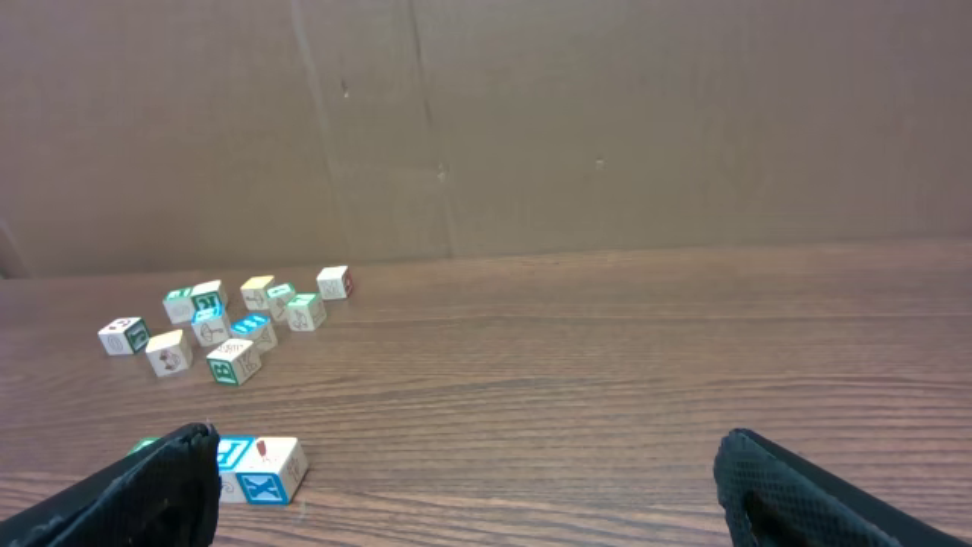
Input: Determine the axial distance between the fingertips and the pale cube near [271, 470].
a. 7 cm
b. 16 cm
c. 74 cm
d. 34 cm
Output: b.
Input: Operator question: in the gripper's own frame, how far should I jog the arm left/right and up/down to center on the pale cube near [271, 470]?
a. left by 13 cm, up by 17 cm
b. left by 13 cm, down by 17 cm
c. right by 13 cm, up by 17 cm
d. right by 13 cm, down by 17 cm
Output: b.
